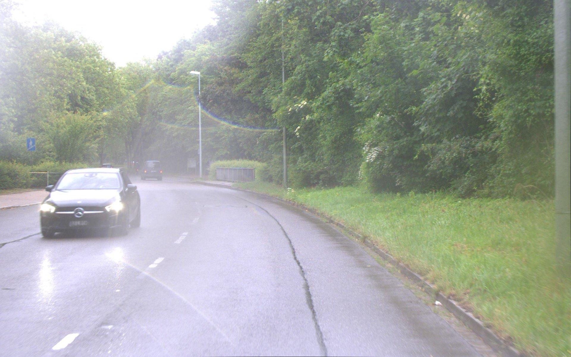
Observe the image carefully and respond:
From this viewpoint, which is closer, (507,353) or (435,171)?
(507,353)

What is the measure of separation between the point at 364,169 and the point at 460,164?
11.2 meters

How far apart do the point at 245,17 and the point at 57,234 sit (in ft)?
100

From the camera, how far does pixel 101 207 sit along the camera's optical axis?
70.4 ft

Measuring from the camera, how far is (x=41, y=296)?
446 inches

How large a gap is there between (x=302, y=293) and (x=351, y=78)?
90.0ft

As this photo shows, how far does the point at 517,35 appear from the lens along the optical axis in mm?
20904

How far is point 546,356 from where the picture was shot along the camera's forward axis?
23.2ft

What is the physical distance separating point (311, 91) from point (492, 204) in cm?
2137

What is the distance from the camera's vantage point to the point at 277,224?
953 inches

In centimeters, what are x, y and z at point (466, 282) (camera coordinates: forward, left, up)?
(1091, -196, -114)

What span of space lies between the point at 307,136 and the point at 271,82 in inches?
330

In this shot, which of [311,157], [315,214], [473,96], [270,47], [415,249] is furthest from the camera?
[270,47]

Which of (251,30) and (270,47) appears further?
(270,47)

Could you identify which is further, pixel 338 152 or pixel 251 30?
pixel 251 30

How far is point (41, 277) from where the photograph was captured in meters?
13.2

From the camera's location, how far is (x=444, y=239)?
1480cm

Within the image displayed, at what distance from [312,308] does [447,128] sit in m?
19.3

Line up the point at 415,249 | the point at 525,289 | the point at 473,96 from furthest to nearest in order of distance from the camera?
1. the point at 473,96
2. the point at 415,249
3. the point at 525,289

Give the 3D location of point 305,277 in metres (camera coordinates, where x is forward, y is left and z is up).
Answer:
(13.43, -0.29, -1.34)

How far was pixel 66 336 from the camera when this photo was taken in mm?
8440

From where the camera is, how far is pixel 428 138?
94.7ft

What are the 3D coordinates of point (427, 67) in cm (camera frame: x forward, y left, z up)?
(2855, -402, 298)
